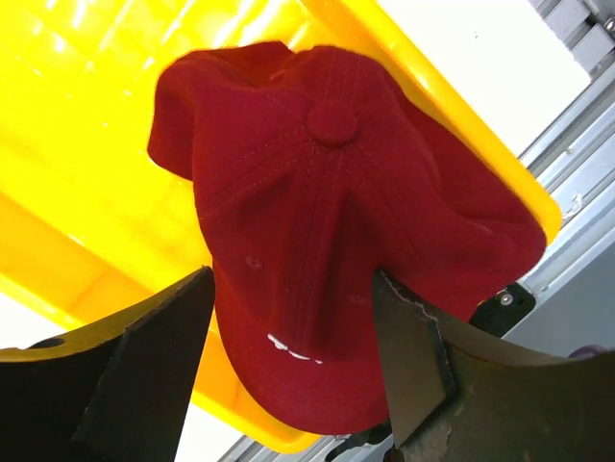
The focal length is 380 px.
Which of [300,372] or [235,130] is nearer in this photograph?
[235,130]

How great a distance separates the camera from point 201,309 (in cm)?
13.4

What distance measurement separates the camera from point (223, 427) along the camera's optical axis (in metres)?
0.35

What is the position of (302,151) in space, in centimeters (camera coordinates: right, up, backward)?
(-0.2, 2.9, -12.9)

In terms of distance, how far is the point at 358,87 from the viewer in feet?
0.46

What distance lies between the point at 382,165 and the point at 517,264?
102 millimetres

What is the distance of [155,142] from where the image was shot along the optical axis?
20.3 centimetres

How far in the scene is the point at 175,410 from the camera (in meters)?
0.11

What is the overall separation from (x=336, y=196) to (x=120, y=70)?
7.04 inches

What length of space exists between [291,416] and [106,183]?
0.20 metres

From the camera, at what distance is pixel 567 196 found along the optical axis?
0.28 meters

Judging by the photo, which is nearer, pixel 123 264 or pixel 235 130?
pixel 235 130

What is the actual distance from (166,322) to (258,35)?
7.50 inches

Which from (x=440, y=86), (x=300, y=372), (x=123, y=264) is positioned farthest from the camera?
(x=123, y=264)

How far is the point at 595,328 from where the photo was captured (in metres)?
0.33

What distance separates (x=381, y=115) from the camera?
140 millimetres

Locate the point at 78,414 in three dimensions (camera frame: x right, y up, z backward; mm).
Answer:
(-38, -29, -61)

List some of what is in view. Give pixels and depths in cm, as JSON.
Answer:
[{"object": "dark red hat", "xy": [317, 221], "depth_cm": 13.9}]
